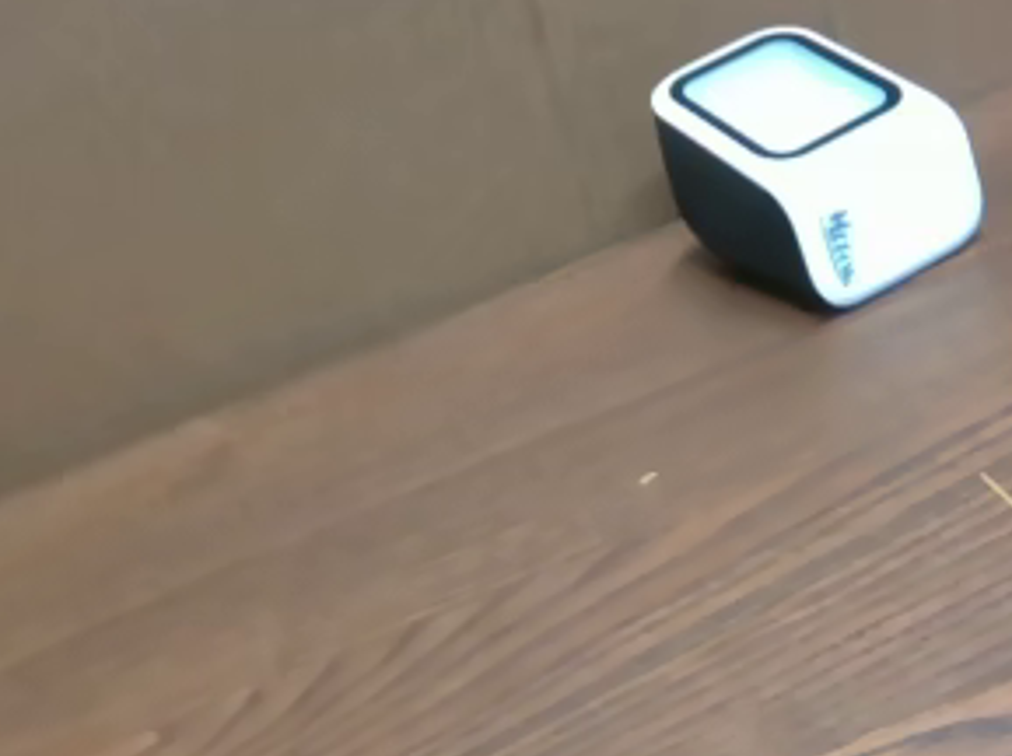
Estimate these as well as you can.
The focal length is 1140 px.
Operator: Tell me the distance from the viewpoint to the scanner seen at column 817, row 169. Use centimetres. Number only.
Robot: 46.2
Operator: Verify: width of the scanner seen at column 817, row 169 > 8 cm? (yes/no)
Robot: Yes
